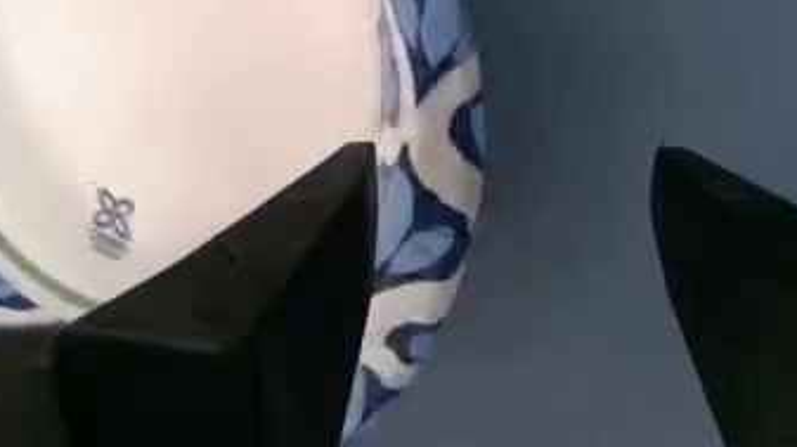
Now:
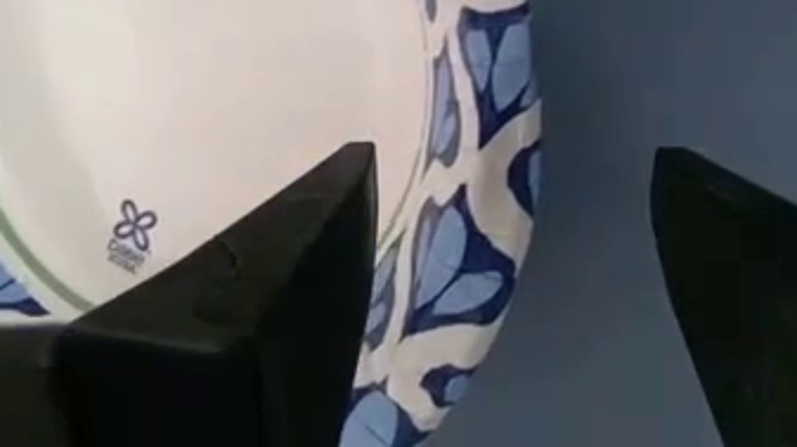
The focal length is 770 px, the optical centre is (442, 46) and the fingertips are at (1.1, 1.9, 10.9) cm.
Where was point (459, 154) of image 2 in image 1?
[401, 113]
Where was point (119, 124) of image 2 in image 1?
[87, 117]
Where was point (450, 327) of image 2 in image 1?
[408, 285]
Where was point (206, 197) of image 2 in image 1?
[182, 180]
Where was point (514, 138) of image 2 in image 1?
[452, 92]
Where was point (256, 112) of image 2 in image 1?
[221, 91]
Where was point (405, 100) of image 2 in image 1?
[357, 71]
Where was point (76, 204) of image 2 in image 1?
[54, 198]
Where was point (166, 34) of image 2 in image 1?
[124, 22]
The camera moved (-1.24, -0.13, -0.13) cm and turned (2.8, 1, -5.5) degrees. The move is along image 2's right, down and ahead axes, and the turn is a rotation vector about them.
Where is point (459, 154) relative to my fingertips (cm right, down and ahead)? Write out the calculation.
In image 1: (401, 113)
Lens distortion: small
With the camera's turn undone = (401, 113) rotated by (-2.8, -1, 5.5) degrees = (379, 146)
Disparity in x = 379 − 459 = -80 px
Pixels from centre = 379 − 442 = -63 px
Depth = (focal length × move right − pixels from centre × move ahead) / disparity = (770 × (-1.24) − (-63) × (-0.13)) / (-80) = (-954.8 − 8.19) / (-80) = -962.99 / (-80) = 12.0 cm
Right of the camera = (x − centre x) × depth / focal length = (459 − 442) × 12.0 / 770 = 0.3 cm
Down from the camera = (y − centre y) × depth / focal length = (154 − 46) × 12.0 / 770 = 1.7 cm
Offset = (right, down, depth) − fingertips = (0.3, 1.7, 12.0) − (1.1, 1.9, 10.9) = (-0.8, -0.2, 1.1) cm
Between the fingers? maybe
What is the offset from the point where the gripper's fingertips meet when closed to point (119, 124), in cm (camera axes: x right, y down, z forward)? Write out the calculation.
In image 1: (87, 117)
Lens distortion: small
With the camera's turn undone = (87, 117) rotated by (-2.8, -1, 5.5) degrees = (62, 120)
Disparity in x = 62 − 119 = -57 px
Pixels from centre = 62 − 442 = -380 px
Depth = (focal length × move right − pixels from centre × move ahead) / disparity = (770 × (-1.24) − (-380) × (-0.13)) / (-57) = (-954.8 − 49.4) / (-57) = -1004.2 / (-57) = 17.6 cm
Right of the camera = (x − centre x) × depth / focal length = (119 − 442) × 17.6 / 770 = -7.4 cm
Down from the camera = (y − centre y) × depth / focal length = (124 − 46) × 17.6 / 770 = 1.8 cm
Offset = (right, down, depth) − fingertips = (-7.4, 1.8, 17.6) − (1.1, 1.9, 10.9) = (-8.5, -0.1, 6.7) cm
Between the fingers? no
